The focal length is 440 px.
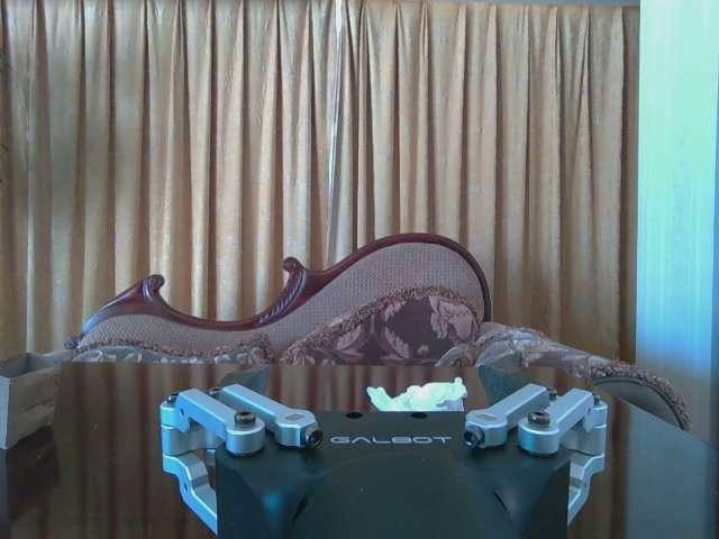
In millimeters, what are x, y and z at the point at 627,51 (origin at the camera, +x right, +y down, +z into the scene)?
(1464, -1189, 2337)

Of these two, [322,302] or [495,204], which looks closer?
[322,302]

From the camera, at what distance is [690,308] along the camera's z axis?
1.623m

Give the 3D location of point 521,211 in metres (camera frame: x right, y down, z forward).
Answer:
(0.889, -0.322, 2.333)

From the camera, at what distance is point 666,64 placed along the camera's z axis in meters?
1.774

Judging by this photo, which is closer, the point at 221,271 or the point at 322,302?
the point at 322,302

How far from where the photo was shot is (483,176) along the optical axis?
2323mm

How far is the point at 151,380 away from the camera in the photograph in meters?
0.504

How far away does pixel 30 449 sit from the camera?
1.058 ft

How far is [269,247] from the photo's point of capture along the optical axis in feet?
7.506

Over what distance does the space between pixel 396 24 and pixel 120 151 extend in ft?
5.229

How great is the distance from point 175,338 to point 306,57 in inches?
61.29

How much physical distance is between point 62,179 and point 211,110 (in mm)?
849

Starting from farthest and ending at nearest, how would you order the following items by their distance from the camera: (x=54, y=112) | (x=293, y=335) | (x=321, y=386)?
1. (x=54, y=112)
2. (x=293, y=335)
3. (x=321, y=386)

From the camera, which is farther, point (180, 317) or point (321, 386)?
point (180, 317)

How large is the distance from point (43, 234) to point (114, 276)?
1.336 ft

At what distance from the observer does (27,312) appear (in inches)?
87.64

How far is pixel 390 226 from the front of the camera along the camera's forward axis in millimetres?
2340

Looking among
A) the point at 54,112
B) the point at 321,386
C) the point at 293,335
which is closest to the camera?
the point at 321,386

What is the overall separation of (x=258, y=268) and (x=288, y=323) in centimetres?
63.4

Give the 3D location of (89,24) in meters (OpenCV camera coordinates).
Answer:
(-1.366, -1.276, 2.234)

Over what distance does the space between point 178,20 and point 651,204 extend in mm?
2438

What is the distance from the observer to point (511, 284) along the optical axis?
7.687 ft
